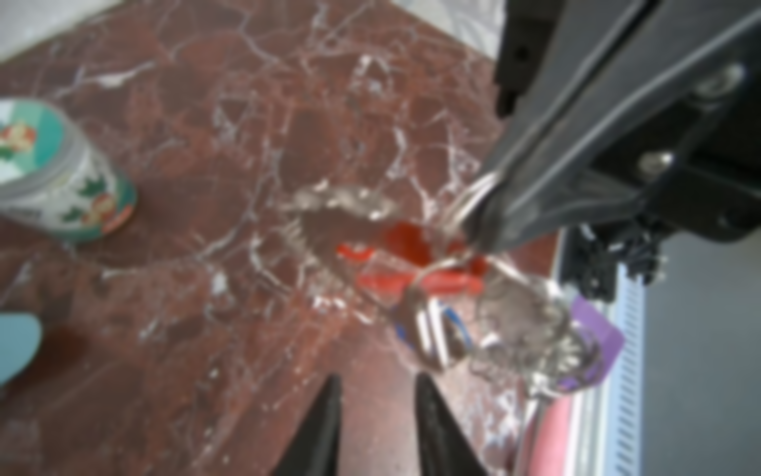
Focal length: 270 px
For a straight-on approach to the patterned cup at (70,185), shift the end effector 9.9 inches to the left and 1.0 inches up.
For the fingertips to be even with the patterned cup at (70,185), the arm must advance 6.1 inches.
